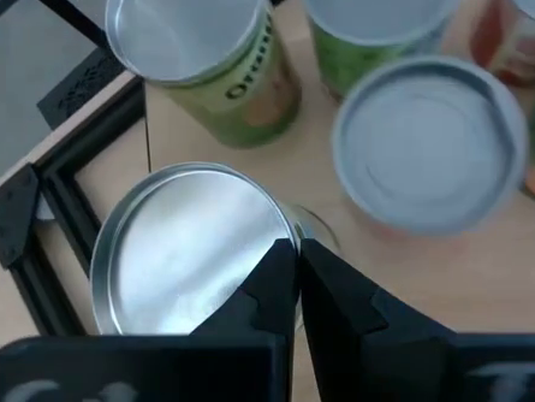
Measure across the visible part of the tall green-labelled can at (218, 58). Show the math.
Actual span ≈ 7.9 cm
Edges: (118, 58), (286, 58)
Apparent span = 286 − 118 = 168 px
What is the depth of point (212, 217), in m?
0.12
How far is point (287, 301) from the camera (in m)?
0.07
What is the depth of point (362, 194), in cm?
14.7
